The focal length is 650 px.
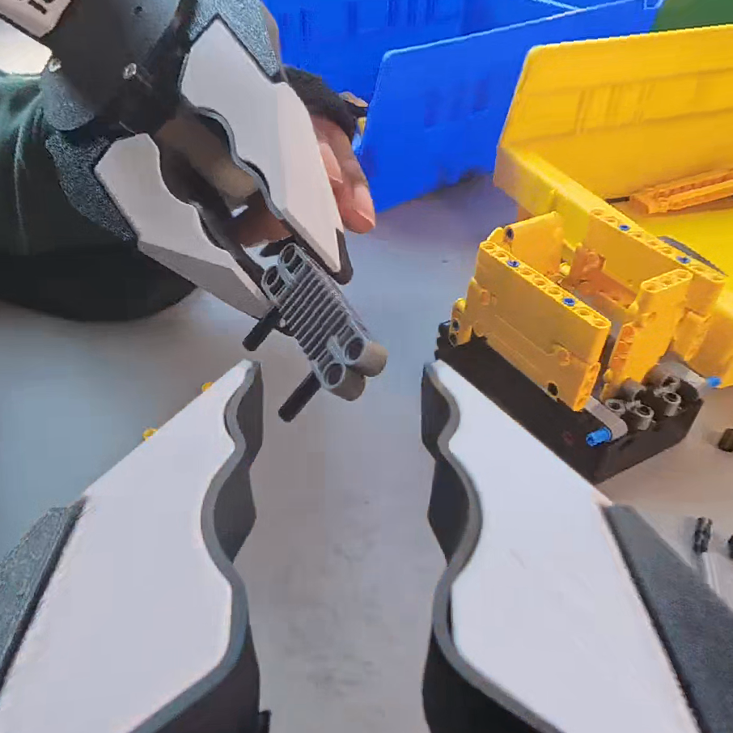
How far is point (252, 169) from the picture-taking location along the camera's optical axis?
0.662 ft

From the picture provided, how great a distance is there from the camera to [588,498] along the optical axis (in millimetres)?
94

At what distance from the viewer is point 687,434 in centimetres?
30.0

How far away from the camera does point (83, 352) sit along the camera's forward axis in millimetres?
335

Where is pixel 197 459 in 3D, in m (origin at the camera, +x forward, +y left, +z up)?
(0.101, 0.026, -0.016)

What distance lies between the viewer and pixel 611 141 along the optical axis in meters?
0.452

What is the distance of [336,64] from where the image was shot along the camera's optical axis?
602mm

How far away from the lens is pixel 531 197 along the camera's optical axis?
0.404 metres

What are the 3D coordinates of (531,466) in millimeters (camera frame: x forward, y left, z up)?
(101, -26, -16)

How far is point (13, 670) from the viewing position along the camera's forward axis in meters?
0.066

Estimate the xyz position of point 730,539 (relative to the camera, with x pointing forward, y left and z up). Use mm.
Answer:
(250, -141, -69)

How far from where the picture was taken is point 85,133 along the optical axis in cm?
24.1
